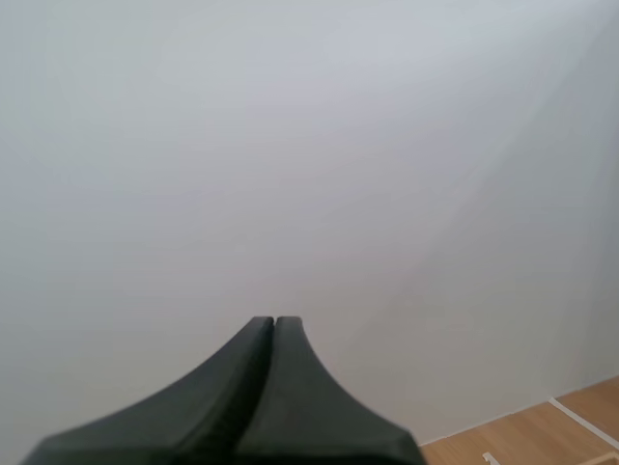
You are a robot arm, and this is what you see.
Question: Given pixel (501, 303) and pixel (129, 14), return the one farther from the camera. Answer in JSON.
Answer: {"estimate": "pixel (501, 303)"}

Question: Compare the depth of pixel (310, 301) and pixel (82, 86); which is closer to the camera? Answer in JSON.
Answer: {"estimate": "pixel (82, 86)"}

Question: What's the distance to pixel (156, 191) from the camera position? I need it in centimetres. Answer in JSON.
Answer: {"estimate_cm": 51.6}

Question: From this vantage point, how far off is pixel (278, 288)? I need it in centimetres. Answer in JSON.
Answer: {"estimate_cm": 56.6}

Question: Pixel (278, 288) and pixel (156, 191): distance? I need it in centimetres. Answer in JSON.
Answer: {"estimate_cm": 20.6}

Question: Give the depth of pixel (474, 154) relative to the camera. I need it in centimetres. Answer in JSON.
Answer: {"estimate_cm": 59.3}

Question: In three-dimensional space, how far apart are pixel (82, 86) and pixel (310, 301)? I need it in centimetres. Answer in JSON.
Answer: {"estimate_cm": 39.7}

